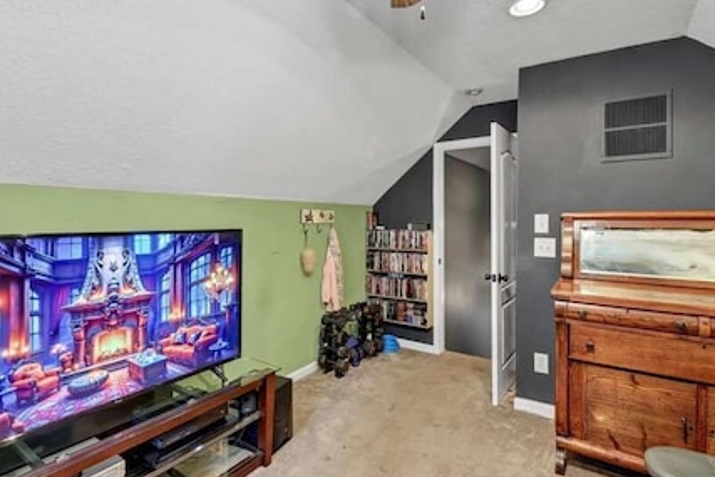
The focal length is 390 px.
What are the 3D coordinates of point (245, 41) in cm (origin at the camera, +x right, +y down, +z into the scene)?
(-50, -89, 169)

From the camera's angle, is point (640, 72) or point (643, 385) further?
point (640, 72)

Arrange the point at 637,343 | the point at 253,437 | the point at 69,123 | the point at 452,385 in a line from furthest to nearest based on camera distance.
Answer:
the point at 452,385 → the point at 253,437 → the point at 637,343 → the point at 69,123

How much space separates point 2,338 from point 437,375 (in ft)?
9.13

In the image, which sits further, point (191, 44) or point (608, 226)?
point (608, 226)

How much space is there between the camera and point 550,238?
258 centimetres

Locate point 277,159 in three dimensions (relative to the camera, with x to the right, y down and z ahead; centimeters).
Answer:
(-53, -53, 255)

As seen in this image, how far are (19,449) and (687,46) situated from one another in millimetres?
3677

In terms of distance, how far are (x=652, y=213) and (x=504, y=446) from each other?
157 cm

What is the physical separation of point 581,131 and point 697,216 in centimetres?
78

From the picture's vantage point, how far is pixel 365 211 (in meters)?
3.98

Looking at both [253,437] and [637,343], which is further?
[253,437]

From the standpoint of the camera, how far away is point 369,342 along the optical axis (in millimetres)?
3704

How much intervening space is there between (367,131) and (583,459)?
240 cm

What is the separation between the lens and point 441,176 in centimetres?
369

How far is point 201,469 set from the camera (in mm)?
2056

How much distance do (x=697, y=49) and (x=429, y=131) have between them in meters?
1.83

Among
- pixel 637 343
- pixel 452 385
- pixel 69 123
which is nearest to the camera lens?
pixel 69 123

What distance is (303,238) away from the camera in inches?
127

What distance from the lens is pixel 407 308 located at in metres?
3.94

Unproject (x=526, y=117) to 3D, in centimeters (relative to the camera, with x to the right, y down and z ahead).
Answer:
(116, -84, 259)

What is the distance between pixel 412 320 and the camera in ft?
12.8

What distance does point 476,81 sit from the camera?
2819 millimetres
